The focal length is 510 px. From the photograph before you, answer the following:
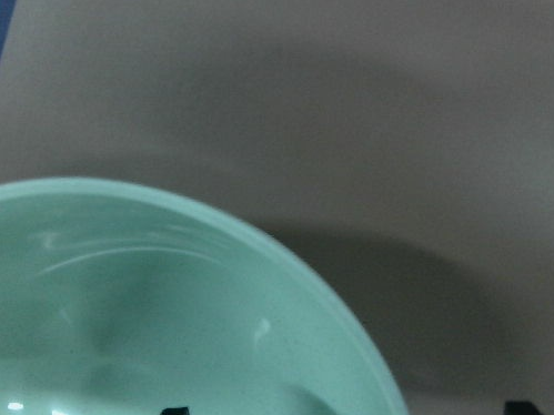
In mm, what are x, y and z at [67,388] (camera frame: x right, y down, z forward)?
(-73, 64, 181)

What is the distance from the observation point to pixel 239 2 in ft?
0.551

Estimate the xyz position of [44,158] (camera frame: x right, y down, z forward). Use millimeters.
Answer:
(-79, -17, 180)

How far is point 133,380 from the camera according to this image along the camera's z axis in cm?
18.0

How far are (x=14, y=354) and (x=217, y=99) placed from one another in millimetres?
109

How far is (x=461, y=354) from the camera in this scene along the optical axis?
0.170 metres

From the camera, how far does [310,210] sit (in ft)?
0.561

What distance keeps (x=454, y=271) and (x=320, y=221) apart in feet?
0.156

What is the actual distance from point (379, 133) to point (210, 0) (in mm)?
69

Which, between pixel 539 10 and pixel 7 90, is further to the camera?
pixel 7 90

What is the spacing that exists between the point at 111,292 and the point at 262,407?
0.214ft

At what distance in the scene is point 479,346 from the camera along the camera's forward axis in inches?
6.64

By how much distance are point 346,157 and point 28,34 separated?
0.112 m

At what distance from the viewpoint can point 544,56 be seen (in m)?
0.160

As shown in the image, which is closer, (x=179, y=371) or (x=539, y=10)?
(x=539, y=10)

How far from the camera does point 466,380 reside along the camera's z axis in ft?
0.559

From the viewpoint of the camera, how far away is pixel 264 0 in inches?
6.57

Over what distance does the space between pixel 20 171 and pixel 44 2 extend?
56mm

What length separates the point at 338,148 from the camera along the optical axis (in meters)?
0.168

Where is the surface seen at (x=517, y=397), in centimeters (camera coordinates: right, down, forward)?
(8.2, 6.5, 16.9)
